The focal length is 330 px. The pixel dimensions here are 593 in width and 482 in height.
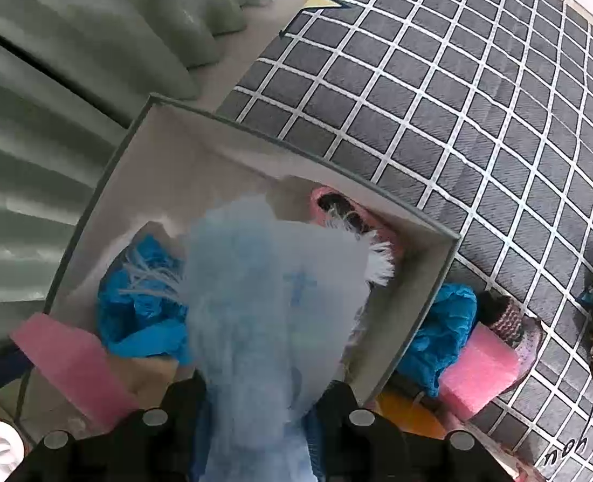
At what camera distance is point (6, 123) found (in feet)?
1.379

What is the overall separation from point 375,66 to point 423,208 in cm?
14.4

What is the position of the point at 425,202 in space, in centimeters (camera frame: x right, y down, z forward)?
(10.7, -3.3, 26.1)

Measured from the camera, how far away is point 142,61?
68.2cm

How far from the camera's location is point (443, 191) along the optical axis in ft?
0.856

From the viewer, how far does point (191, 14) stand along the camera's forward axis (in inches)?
28.39

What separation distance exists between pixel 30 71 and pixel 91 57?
6.29 inches

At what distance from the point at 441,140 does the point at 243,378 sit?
10.33 inches

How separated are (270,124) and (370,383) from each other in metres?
0.224

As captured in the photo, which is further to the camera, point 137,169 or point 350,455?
point 137,169

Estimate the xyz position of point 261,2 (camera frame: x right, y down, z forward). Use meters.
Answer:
(-0.092, -0.819, 0.926)

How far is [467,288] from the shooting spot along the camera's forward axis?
0.684ft

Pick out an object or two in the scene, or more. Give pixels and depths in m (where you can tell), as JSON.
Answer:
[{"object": "box", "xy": [400, 310]}, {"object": "checked mat", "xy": [471, 116], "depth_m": 0.265}]

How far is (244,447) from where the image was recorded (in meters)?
0.081

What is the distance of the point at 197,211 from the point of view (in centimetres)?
27.1

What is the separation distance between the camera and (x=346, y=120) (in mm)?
279

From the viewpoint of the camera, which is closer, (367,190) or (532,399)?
(367,190)

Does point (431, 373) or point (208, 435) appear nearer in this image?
point (208, 435)
